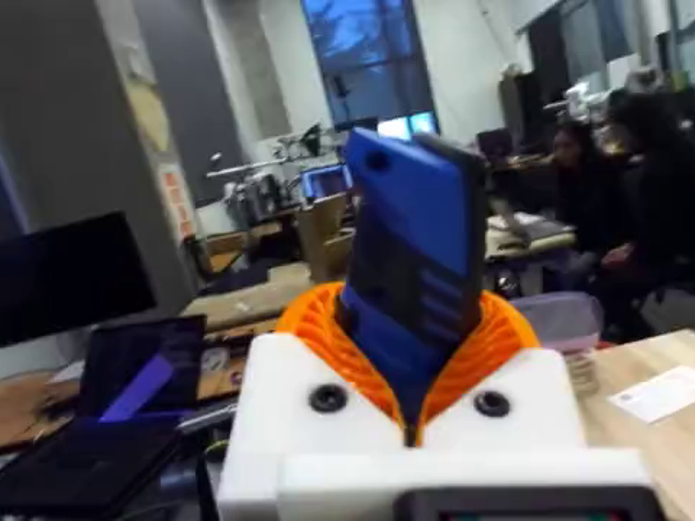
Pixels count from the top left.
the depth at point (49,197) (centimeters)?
Roughly 275.0 cm from the viewpoint.
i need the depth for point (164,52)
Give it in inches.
181.9 in, roughly.
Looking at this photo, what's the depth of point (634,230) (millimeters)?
Approximately 2378 mm.
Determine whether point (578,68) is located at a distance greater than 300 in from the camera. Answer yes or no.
no
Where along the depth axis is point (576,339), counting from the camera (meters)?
The camera is 0.888 m from point (576,339).
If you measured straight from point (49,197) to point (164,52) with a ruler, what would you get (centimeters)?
roughly 236.7 cm
